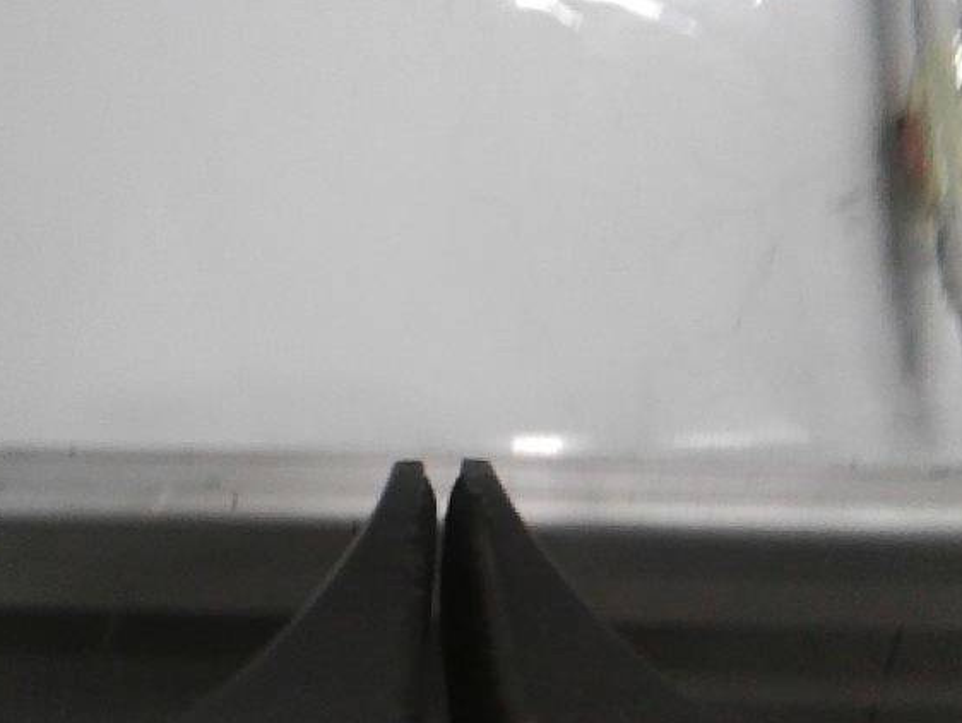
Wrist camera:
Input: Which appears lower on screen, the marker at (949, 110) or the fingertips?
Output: The fingertips are lower in the shot.
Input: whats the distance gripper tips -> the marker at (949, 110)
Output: 20.2 centimeters away.
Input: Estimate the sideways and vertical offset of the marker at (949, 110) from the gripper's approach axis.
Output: Shift 14.3 centimeters to the right and 3.3 centimeters up.
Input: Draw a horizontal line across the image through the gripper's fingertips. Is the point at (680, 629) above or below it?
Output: The point at (680, 629) appears below the gripper's fingertips in the image.
